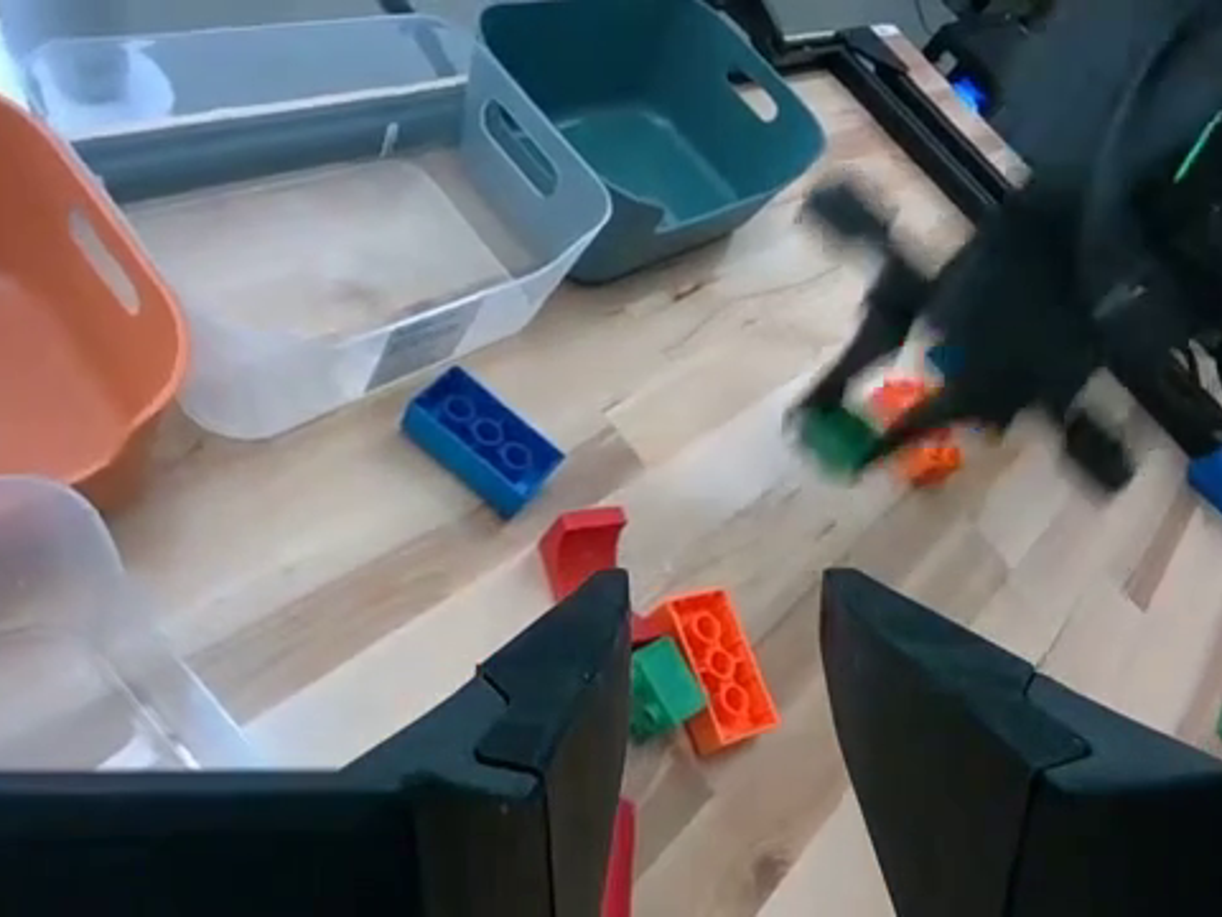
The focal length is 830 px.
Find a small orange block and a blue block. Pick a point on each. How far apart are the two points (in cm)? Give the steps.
Small orange block: at (709, 635), depth ≈ 36.9 cm
Blue block: at (462, 424), depth ≈ 36.3 cm
Gap in the image plane ≈ 14.4 cm
Depth gap = 36.9 − 36.3 = 0.6 cm
Distance = √(gap in the image plane² + depth gap²) = √(14.4² + 0.6²) = 14.4 cm
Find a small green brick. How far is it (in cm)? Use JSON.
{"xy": [670, 699], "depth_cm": 32.8}
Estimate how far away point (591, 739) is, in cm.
7.5
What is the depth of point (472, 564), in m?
0.35
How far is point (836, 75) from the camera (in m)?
0.76
